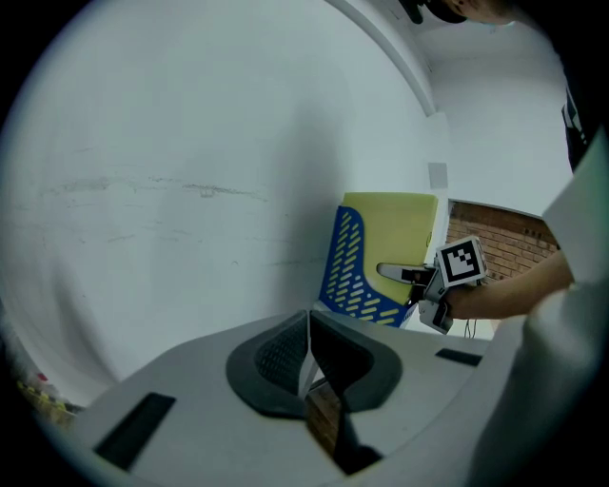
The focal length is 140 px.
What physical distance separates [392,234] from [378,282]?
0.348 feet

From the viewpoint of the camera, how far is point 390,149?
497 mm

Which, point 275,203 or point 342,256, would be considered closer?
point 275,203

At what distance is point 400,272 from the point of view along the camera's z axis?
0.769 ft

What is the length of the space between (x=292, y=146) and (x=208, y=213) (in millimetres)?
229

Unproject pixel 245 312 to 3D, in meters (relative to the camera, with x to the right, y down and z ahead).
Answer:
(-0.149, 0.180, 0.325)

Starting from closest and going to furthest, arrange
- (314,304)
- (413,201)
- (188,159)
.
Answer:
(188,159) → (413,201) → (314,304)

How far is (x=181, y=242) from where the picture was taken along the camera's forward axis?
22.0 centimetres

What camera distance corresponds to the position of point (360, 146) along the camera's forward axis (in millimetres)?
400

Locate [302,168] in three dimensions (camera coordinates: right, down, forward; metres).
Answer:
(-0.007, -0.171, 0.317)

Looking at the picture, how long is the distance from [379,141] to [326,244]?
17.74 inches

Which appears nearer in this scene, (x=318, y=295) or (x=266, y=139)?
(x=266, y=139)

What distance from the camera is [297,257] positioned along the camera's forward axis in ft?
1.208

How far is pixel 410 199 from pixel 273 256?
1.054 ft

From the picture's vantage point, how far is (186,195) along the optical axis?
0.209 meters

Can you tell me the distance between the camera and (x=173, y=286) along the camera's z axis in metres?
0.223

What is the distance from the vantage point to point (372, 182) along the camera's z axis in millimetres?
467

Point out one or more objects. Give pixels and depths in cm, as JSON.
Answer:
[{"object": "holder", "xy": [347, 271], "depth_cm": 35.3}]
